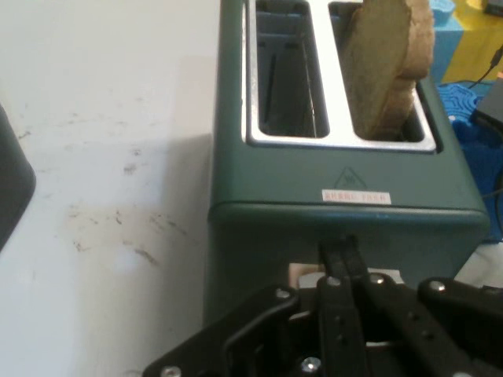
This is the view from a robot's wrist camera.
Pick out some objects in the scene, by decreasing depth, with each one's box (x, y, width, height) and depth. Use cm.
1. bread slice: [340, 0, 94, 140], 25.4 cm
2. green toaster: [205, 0, 284, 322], 21.1 cm

